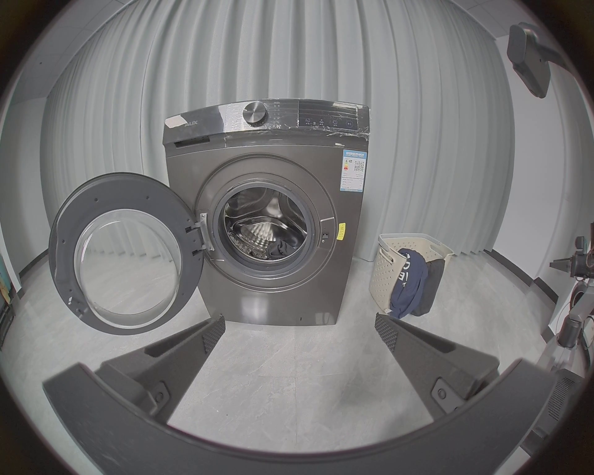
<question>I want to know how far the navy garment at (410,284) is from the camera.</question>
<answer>21 inches</answer>
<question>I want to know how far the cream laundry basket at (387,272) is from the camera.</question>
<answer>27 inches</answer>
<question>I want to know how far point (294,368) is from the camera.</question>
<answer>20 inches</answer>
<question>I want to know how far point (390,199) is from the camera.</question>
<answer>40 inches</answer>
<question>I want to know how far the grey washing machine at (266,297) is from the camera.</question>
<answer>23 inches</answer>
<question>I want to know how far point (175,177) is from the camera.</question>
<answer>16 inches</answer>
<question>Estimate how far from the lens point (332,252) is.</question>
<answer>20 inches</answer>
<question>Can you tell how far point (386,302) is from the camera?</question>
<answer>27 inches</answer>
